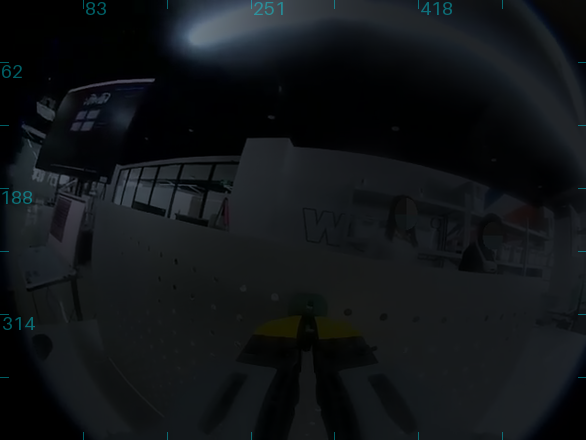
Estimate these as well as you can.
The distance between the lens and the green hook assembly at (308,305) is 11.9 cm.
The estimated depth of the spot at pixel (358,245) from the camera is 192.1 cm.
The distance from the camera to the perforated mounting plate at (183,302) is 14.1 cm.
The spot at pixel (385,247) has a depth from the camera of 149.0 cm.
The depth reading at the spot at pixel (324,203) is 263.4 cm.
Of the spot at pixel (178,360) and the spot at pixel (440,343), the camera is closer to the spot at pixel (440,343).
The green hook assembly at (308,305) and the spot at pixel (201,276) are 9.0 cm apart.
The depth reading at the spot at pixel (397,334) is 10.8 cm.
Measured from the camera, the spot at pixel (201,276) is 14.0 cm away.
